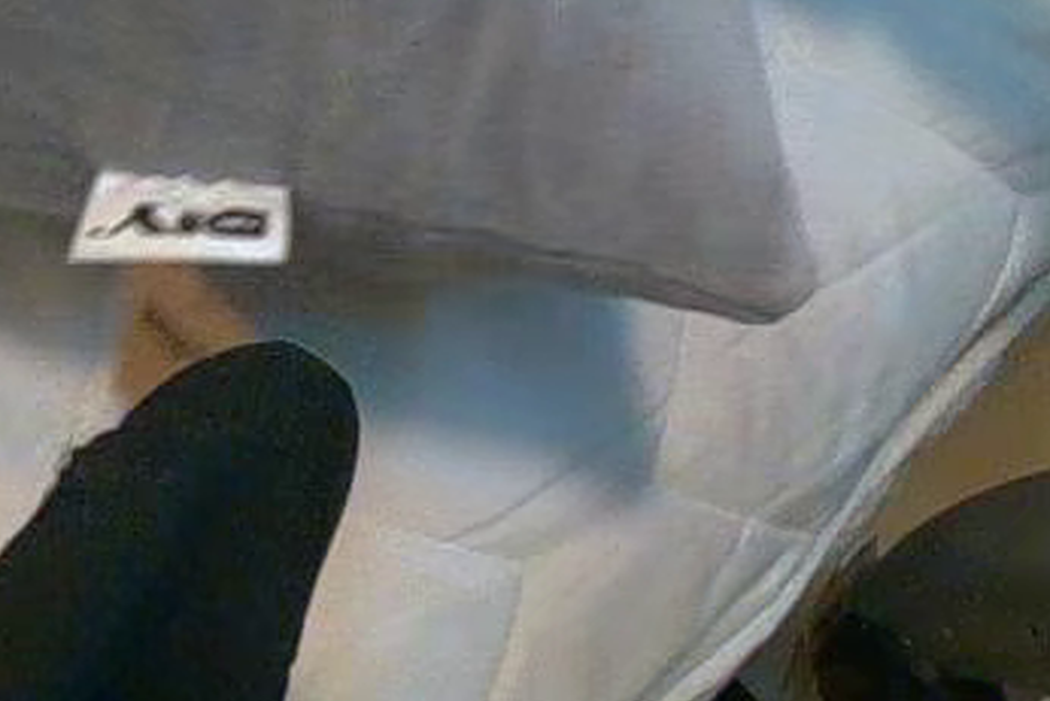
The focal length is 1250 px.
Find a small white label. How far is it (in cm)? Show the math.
Location: (186, 220)
Endpoints: (81, 216), (293, 222)
Size in the image = √((293 − 81)² + (222 − 216)²) = 212 px
True size ≈ 2.6 cm
Depth = focal length × true size / size in the image = 1250 × 2.6 / 212 = 15.3 cm
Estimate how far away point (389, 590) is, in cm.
24.3
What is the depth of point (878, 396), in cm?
32.9
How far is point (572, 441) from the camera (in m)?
0.27
